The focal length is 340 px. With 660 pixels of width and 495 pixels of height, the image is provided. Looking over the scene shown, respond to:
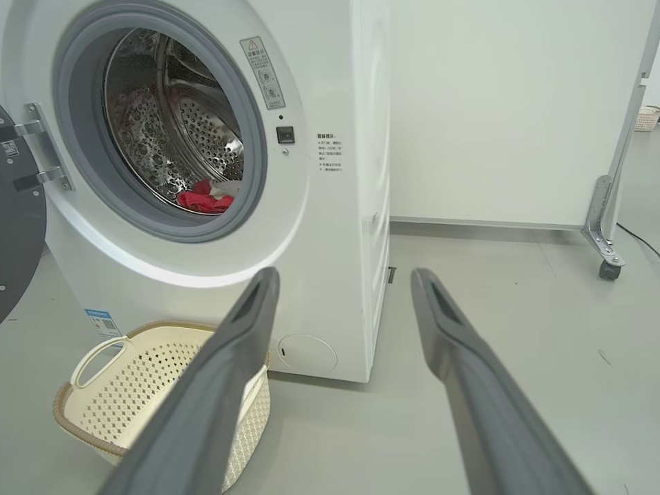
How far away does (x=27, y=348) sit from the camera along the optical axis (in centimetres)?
78.4

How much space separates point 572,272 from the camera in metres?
0.890

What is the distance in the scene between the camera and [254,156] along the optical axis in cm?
45.4

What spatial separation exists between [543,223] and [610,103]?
0.330 metres

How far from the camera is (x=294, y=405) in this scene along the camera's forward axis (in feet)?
1.968

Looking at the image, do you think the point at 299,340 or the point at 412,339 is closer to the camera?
the point at 299,340

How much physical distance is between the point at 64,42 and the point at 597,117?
108.3cm

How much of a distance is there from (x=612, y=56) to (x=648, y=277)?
55.1 cm

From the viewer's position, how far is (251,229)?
0.512 meters

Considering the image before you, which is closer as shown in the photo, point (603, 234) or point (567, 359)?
point (567, 359)

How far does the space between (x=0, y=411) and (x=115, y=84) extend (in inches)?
26.29

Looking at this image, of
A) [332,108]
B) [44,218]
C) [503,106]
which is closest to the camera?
[332,108]

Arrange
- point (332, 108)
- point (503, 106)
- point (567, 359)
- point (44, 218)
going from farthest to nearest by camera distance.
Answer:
point (503, 106)
point (567, 359)
point (44, 218)
point (332, 108)

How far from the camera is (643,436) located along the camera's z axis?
48.3 centimetres

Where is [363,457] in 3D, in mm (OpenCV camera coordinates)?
(52, 331, 503)

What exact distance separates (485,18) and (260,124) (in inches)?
27.51

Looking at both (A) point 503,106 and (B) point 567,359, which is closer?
(B) point 567,359

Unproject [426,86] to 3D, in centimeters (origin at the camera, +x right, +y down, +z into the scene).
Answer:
(25.1, -42.0, 90.7)

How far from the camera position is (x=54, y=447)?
54.6 cm

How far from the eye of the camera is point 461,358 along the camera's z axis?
81 millimetres

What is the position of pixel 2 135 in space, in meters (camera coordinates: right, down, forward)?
(-0.458, -0.157, 0.466)

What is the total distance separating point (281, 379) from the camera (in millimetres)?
656

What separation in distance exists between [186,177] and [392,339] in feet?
2.069
